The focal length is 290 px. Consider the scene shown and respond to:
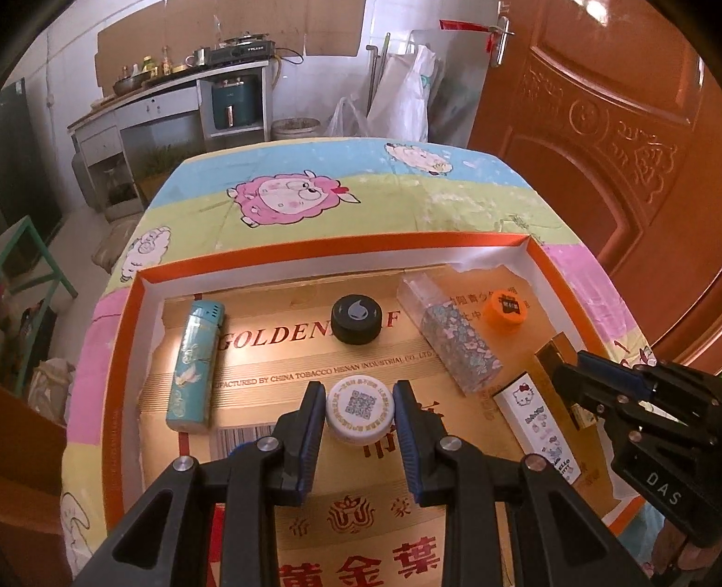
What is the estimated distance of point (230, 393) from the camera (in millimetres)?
132

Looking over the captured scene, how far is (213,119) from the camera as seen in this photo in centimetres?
114.9

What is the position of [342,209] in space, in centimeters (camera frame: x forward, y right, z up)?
(25.7, -1.7, 7.8)

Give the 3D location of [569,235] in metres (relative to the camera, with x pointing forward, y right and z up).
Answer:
(0.295, 0.270, 0.081)

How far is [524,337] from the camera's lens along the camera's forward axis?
0.17 meters

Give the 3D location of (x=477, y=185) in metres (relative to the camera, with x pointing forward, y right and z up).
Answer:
(0.333, 0.151, 0.144)

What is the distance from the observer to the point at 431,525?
9.9 cm

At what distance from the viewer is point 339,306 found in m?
0.16

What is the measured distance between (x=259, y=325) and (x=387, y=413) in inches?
3.78

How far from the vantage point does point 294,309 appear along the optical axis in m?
0.17

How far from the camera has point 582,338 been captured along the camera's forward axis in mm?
158

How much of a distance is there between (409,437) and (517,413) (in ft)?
0.28

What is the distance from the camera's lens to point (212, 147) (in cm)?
123.7

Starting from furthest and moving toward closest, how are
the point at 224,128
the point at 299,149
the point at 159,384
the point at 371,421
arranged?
the point at 224,128 > the point at 299,149 > the point at 159,384 > the point at 371,421

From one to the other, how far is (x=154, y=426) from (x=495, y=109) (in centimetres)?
100.2

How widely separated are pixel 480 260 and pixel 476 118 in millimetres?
855

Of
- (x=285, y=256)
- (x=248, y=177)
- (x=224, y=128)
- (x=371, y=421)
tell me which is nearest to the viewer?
(x=371, y=421)

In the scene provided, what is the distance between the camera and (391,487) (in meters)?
0.11

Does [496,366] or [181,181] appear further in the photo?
[181,181]

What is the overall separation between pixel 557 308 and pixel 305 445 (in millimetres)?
202

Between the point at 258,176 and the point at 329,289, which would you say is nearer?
the point at 329,289

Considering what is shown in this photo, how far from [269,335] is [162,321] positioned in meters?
0.08

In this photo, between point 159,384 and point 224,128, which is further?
point 224,128
